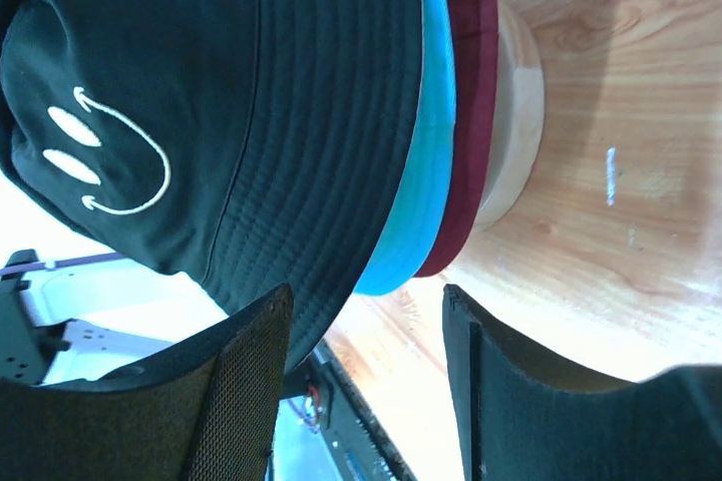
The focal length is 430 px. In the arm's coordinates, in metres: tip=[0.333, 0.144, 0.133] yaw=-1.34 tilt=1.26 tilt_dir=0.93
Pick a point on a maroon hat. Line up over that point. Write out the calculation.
Maroon hat: at (476, 109)
Spot straight below the gripper: (605, 273)
Offset right in the picture ≈ 0.002 m
Offset up in the picture ≈ 0.067 m
Picture right, in the arm's axes = (cos(yaw), sin(yaw)) = (cos(-1.34), sin(-1.34)) = (0.229, -0.973)
Picture up, in the arm's axes = (-sin(yaw), cos(yaw)) = (0.973, 0.229)
Move = offset right * picture right + offset up * picture up = 0.002 * (0.229, -0.973) + 0.067 * (0.973, 0.229) = (0.066, 0.013) m
New position = tip + move = (0.333, 0.144) + (0.066, 0.013) = (0.399, 0.157) m
Length of the move = sqrt(0.066^2 + 0.013^2) = 0.067 m
Lined up before moving (within 0.02 m)? 0.067 >= 0.02, so no
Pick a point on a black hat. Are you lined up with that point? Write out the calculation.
Black hat: at (197, 122)
Spot straight below the gripper: (605, 273)
Offset right in the picture ≈ -0.029 m
Offset up in the picture ≈ 0.059 m
Picture right, in the arm's axes = (cos(yaw), sin(yaw)) = (cos(-1.34), sin(-1.34)) = (0.229, -0.973)
Picture up, in the arm's axes = (-sin(yaw), cos(yaw)) = (0.973, 0.229)
Move = offset right * picture right + offset up * picture up = -0.029 * (0.229, -0.973) + 0.059 * (0.973, 0.229) = (0.051, 0.042) m
New position = tip + move = (0.333, 0.144) + (0.051, 0.042) = (0.384, 0.186) m
Length of the move = sqrt(0.051^2 + 0.042^2) = 0.066 m
Lined up (within 0.02 m)? 0.066 >= 0.02, so no
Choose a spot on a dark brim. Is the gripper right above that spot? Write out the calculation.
Dark brim: at (317, 177)
Spot straight below the gripper: (605, 273)
Offset right in the picture ≈ -0.007 m
Offset up in the picture ≈ 0.040 m
Picture right, in the arm's axes = (cos(yaw), sin(yaw)) = (cos(-1.34), sin(-1.34)) = (0.229, -0.973)
Picture up, in the arm's axes = (-sin(yaw), cos(yaw)) = (0.973, 0.229)
Move = offset right * picture right + offset up * picture up = -0.007 * (0.229, -0.973) + 0.040 * (0.973, 0.229) = (0.037, 0.016) m
New position = tip + move = (0.333, 0.144) + (0.037, 0.016) = (0.370, 0.160) m
Length of the move = sqrt(0.037^2 + 0.016^2) = 0.040 m
Lined up (within 0.02 m)? 0.040 >= 0.02, so no
